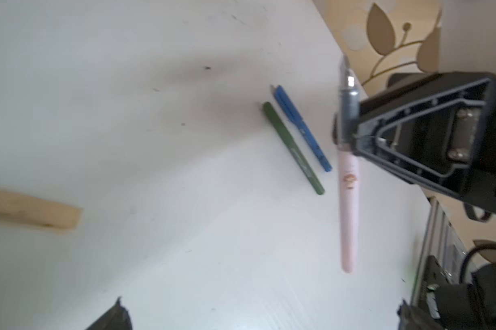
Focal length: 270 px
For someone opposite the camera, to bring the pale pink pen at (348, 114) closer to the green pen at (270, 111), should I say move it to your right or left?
right

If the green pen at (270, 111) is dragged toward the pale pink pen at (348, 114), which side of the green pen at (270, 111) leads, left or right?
right

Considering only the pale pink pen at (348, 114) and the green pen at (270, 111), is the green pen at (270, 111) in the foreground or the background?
the background

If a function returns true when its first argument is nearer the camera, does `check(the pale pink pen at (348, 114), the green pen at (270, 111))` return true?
yes

